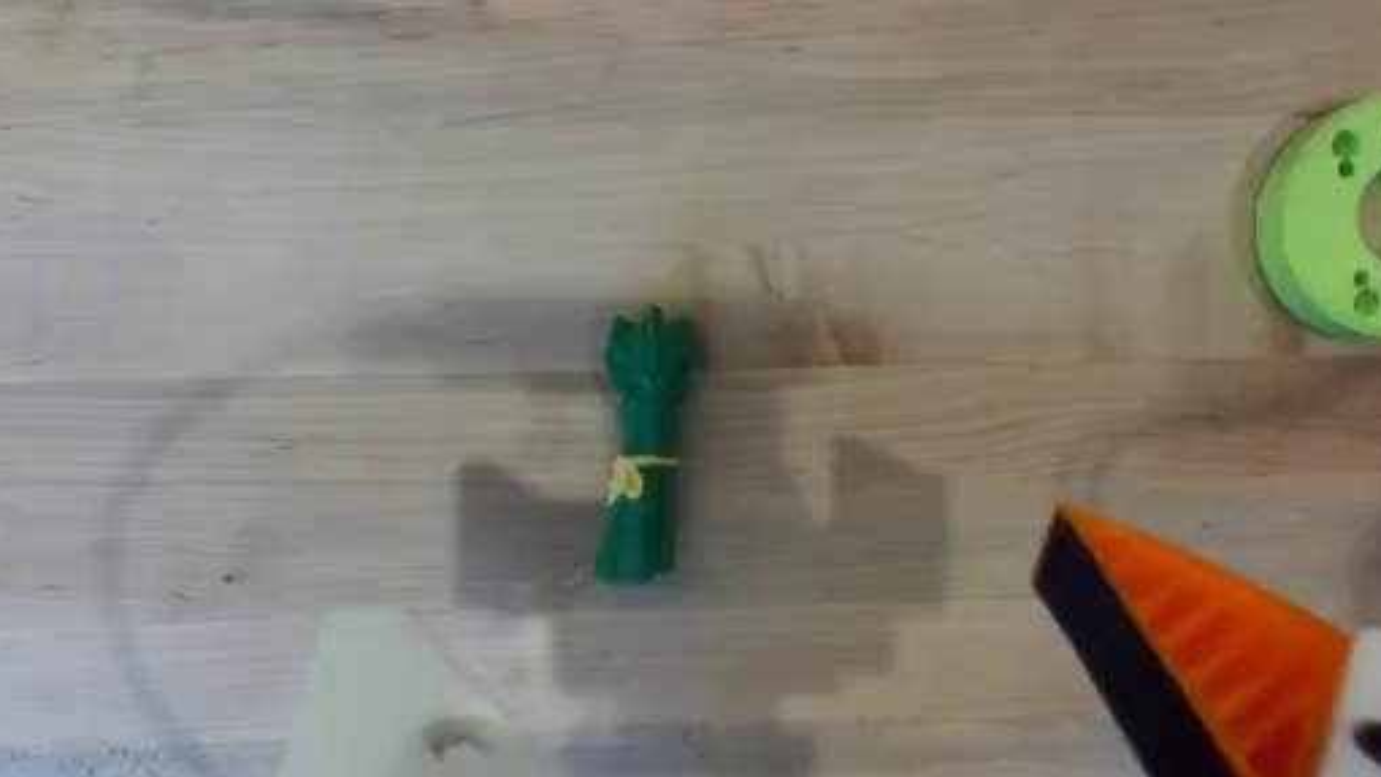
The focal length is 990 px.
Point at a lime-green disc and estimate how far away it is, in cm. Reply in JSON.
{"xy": [1357, 293], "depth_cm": 35.9}
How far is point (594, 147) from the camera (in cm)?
36.6
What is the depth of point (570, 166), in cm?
36.6
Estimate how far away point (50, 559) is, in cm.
37.2
